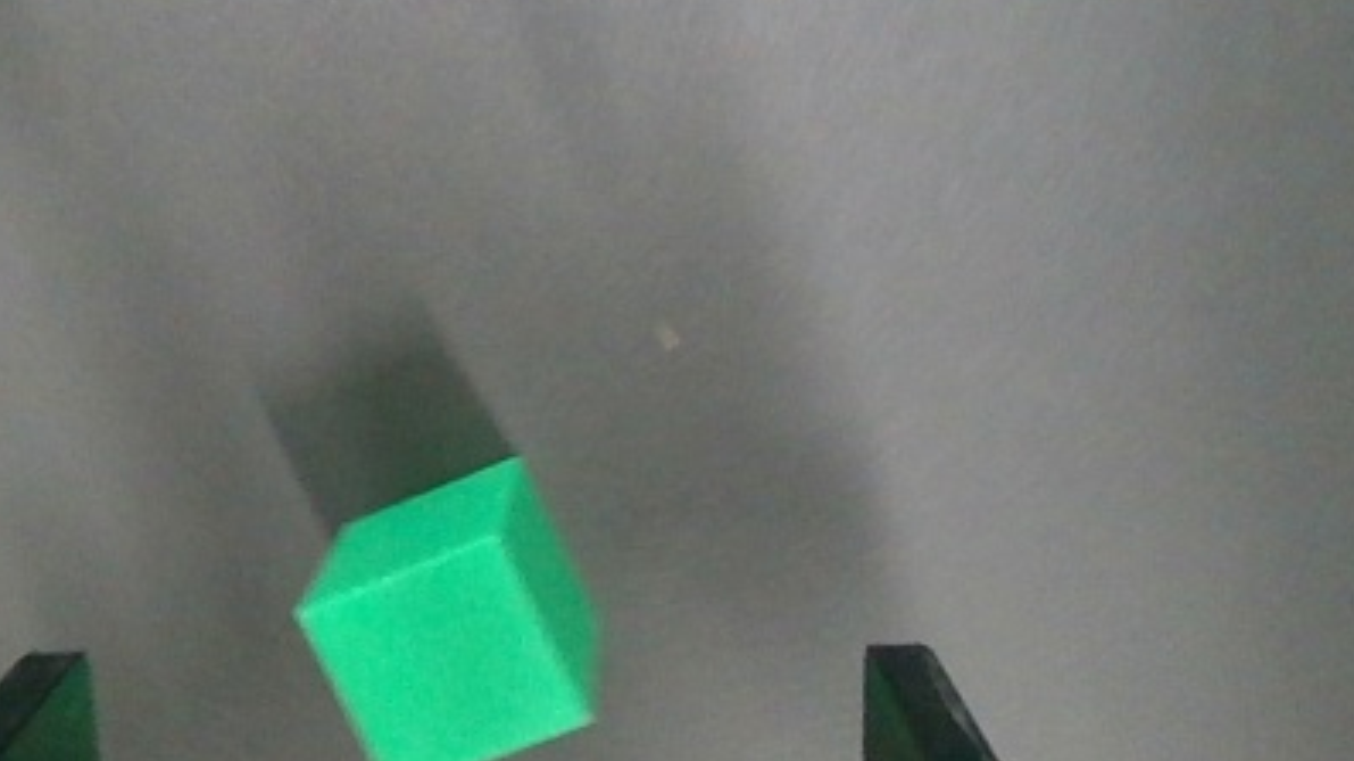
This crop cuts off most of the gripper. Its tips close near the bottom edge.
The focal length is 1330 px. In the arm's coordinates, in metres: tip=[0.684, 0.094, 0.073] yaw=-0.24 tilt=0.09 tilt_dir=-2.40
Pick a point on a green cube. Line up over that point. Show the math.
Green cube: at (445, 615)
Where the gripper would land: (513, 591)
Offset right in the image ≈ -0.010 m
Offset up in the image ≈ -0.005 m
Image right, in the arm's axes = (cos(yaw), sin(yaw)) = (cos(-0.24), sin(-0.24)) = (0.971, -0.238)
Image up, in the arm's axes = (-sin(yaw), cos(yaw)) = (0.238, 0.971)
Move = offset right * image right + offset up * image up = -0.010 * (0.971, -0.238) + (-0.005) * (0.238, 0.971) = (-0.011, -0.002) m
Target = tip + move = (0.684, 0.094) + (-0.011, -0.002) = (0.673, 0.092) m
Distance to move = sqrt((-0.011)^2 + (-0.002)^2) = 0.011 m
Lined up to begin with (within 0.02 m)? 0.011 < 0.02, so yes
